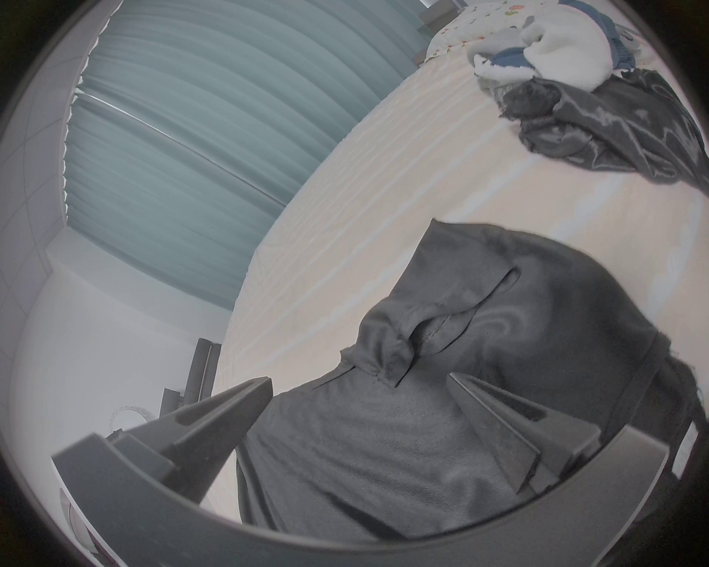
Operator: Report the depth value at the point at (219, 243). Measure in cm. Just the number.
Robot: 150
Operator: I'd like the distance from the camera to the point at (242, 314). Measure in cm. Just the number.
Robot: 72
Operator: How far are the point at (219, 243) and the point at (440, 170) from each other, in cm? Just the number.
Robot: 186
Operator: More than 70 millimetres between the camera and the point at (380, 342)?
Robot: yes
